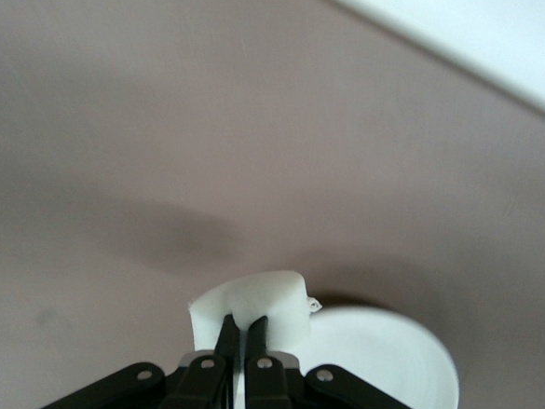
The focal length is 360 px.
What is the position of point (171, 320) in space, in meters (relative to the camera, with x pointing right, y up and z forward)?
(-0.080, -0.093, 0.282)

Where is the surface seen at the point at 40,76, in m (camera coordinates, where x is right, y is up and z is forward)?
(-0.147, 0.081, 0.227)

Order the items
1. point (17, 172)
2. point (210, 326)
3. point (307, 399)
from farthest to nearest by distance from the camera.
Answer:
point (17, 172) > point (210, 326) > point (307, 399)

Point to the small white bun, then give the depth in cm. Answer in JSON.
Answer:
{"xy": [254, 300], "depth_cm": 15.7}

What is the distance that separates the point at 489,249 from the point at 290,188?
0.165 m

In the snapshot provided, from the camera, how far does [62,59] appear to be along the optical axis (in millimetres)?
225

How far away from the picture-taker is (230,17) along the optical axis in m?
0.225

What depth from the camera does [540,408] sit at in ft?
1.082

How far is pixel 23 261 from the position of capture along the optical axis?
0.856ft

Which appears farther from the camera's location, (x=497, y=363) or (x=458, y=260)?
(x=497, y=363)

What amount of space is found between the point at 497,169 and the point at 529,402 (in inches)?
9.03

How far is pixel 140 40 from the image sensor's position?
0.738 ft

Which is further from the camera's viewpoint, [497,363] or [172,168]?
[497,363]

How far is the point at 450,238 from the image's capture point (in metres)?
0.275

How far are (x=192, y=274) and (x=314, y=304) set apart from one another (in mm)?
118

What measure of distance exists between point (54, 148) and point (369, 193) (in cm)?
21.9

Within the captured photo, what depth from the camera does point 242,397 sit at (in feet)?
0.472

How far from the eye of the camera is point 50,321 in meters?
0.276
